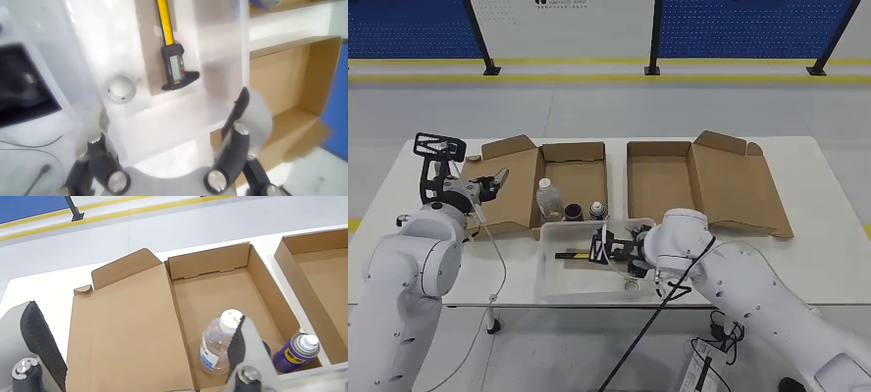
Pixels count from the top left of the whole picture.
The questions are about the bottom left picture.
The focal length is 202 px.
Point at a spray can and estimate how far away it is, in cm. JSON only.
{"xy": [294, 351], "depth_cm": 31.7}
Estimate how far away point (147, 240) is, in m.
1.913
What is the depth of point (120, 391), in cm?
38.3
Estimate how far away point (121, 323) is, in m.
0.463
